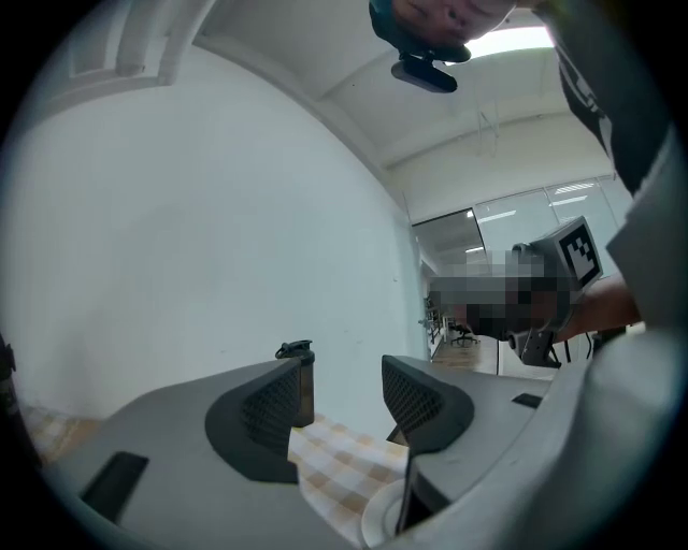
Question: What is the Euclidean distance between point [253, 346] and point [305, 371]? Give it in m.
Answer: 0.22m.

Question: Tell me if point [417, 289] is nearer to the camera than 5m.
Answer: Yep.

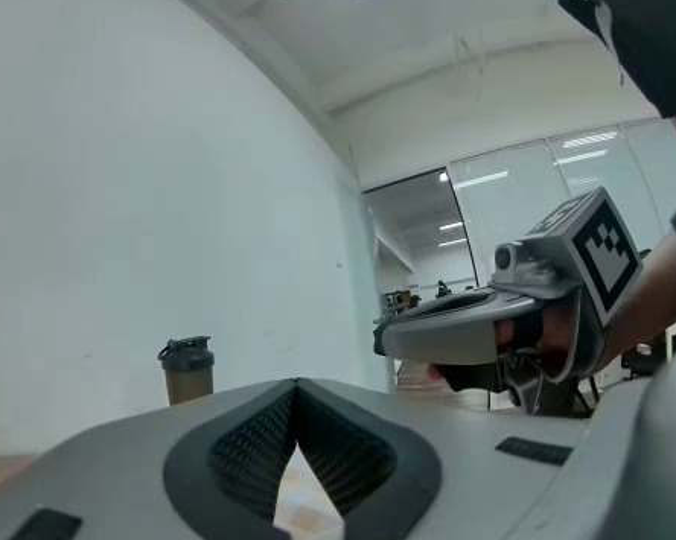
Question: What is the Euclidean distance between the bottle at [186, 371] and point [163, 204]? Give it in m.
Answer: 0.44m.

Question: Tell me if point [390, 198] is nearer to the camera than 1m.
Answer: Nope.

